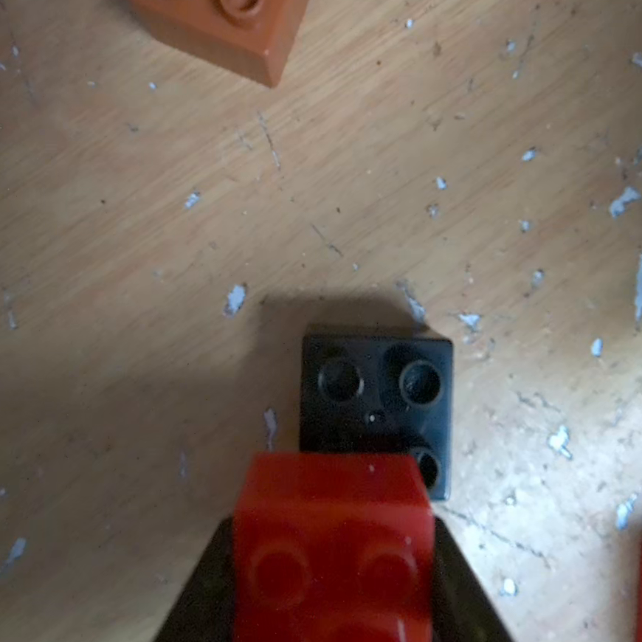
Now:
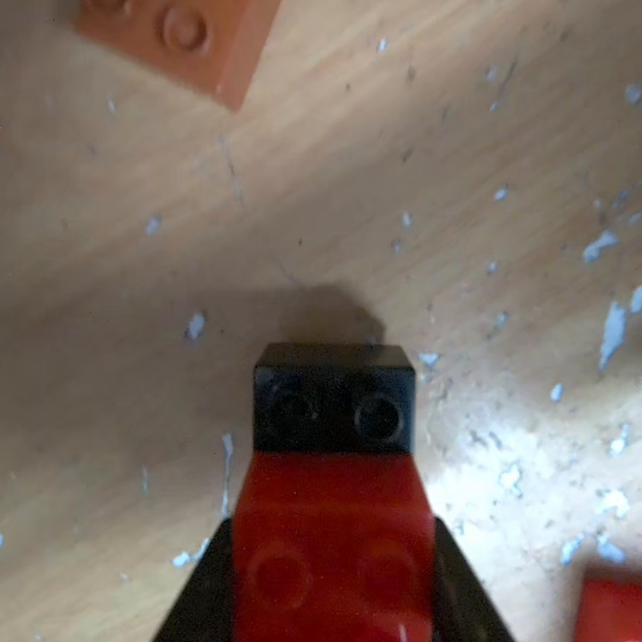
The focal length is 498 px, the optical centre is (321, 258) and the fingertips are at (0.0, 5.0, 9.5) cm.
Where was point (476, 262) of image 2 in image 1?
[509, 222]
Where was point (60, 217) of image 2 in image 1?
[98, 194]
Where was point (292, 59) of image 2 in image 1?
[326, 38]
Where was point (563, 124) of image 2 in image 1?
[580, 90]
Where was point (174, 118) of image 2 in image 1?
[214, 96]
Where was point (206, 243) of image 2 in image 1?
[245, 215]
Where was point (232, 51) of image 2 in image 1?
[280, 18]
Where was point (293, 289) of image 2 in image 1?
[333, 257]
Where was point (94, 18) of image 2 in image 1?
out of view
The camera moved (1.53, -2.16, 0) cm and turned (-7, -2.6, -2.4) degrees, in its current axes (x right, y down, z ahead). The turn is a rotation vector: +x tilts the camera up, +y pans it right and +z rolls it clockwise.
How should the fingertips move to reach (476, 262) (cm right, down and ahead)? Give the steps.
Match in image 1: (509, 222)
Lens distortion: small
Without the rotation = (509, 222) rotated by (7, 2.6, 2.4) degrees = (541, 167)
Shift in y = 167 - 262 = -95 px
Pixels from centre = 167 - 258 = -91 px
Depth = (focal length * move down - pixels from centre * move ahead) / shift = (498 * (-2.16) - (-91) * 0) / (-95) = (-1075.68 - 0) / (-95) = -1075.68 / (-95) = 11.3 cm
Right of the camera = (x - centre x) * depth / focal length = (476 - 321) * 11.3 / 498 = 3.5 cm
Down from the camera = (y - centre y) * depth / focal length = (262 - 258) * 11.3 / 498 = 0.1 cm
From the fingertips = (right, down, depth) - fingertips = (3.5, 0.1, 11.3) - (0.0, 5.0, 9.5) = (3.5, -4.9, 1.8) cm
Between the fingers? no
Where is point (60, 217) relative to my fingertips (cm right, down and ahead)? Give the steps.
Match in image 1: (98, 194)
Lens distortion: small
Without the rotation = (98, 194) rotated by (7, 2.6, 2.4) degrees = (124, 124)
Shift in y = 124 - 217 = -93 px
Pixels from centre = 124 - 258 = -134 px
Depth = (focal length * move down - pixels from centre * move ahead) / shift = (498 * (-2.16) - (-134) * 0) / (-93) = (-1075.68 - 0) / (-93) = -1075.68 / (-93) = 11.6 cm
Right of the camera = (x - centre x) * depth / focal length = (60 - 321) * 11.6 / 498 = -6.1 cm
Down from the camera = (y - centre y) * depth / focal length = (217 - 258) * 11.6 / 498 = -1.0 cm
From the fingertips = (right, down, depth) - fingertips = (-6.1, -1.0, 11.6) - (0.0, 5.0, 9.5) = (-6.1, -6.0, 2.1) cm
Between the fingers? no
